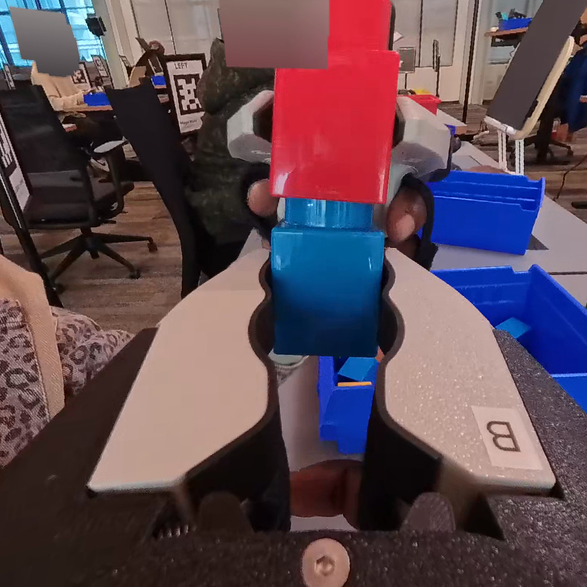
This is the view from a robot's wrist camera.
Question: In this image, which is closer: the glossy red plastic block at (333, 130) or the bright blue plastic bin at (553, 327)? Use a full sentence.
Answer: Between the glossy red plastic block at (333, 130) and the bright blue plastic bin at (553, 327), the lens is nearest to the glossy red plastic block.

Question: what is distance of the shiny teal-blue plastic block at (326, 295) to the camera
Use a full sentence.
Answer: The estimated depth of the shiny teal-blue plastic block at (326, 295) from the camera is 0.116 metres.

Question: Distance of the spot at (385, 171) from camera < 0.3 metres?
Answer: Yes

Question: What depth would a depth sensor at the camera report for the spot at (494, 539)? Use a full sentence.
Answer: In this image, the depth of the spot at (494, 539) is roughly 0.057 metres.

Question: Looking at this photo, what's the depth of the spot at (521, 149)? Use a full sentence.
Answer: Looking through the camera, the spot at (521, 149) is about 1.024 metres away.

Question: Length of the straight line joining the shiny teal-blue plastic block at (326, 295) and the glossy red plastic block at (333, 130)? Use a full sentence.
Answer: The Euclidean distance from the shiny teal-blue plastic block at (326, 295) to the glossy red plastic block at (333, 130) measures 0.044 metres.

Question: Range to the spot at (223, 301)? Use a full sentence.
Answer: Along the camera's viewing axis, the spot at (223, 301) is 0.103 metres out.

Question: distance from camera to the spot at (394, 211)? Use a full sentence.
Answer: From the lens, the spot at (394, 211) is about 0.156 metres away.

